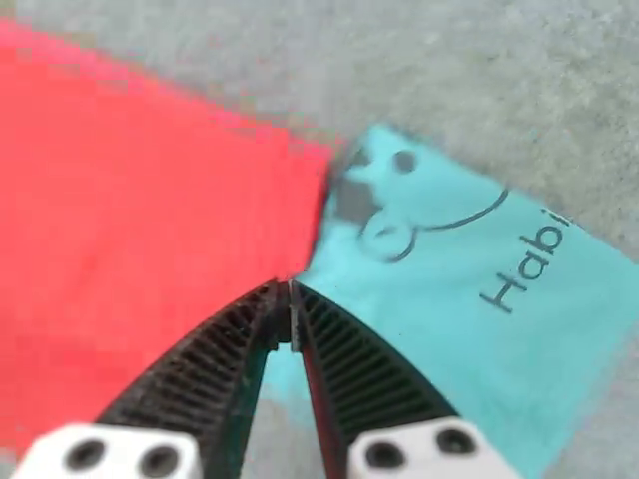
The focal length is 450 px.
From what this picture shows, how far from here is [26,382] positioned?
21.4cm

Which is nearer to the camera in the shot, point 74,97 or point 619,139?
point 74,97

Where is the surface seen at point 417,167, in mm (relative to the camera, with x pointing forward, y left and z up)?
(197, -45, 29)

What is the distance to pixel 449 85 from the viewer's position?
0.211m

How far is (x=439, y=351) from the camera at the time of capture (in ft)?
0.728

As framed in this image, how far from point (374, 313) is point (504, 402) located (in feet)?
0.275

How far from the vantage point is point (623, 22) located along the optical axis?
0.216 m

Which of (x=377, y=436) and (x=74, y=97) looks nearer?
(x=377, y=436)

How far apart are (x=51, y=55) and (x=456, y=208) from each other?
0.603 ft

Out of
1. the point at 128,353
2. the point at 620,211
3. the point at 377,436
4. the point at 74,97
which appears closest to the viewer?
the point at 377,436

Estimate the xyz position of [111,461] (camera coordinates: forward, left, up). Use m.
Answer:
(0.071, 0.031, -0.035)

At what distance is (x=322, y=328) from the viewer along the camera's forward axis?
0.115 meters

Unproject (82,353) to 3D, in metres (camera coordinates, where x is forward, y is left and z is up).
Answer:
(0.213, 0.108, -0.056)

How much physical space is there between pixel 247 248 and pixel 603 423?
0.771 feet

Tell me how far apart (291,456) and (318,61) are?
0.201 meters

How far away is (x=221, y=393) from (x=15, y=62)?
0.173m

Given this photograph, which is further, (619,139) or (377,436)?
(619,139)

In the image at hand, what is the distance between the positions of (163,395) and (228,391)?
0.012m

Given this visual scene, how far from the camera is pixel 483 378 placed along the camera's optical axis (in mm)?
227

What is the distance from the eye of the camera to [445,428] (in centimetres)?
7.7

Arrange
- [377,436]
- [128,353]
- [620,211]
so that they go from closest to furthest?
1. [377,436]
2. [128,353]
3. [620,211]

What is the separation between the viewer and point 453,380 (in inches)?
8.84

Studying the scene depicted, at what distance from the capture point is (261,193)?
0.209 meters
